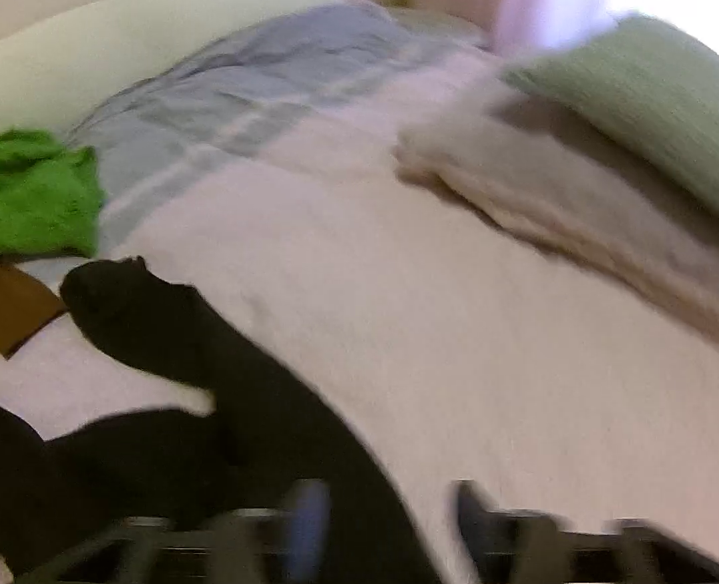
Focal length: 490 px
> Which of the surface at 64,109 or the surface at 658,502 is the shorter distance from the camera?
The surface at 658,502.
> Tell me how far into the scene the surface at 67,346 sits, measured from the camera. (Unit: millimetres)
425 millimetres.
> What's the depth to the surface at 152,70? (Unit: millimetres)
915 millimetres.
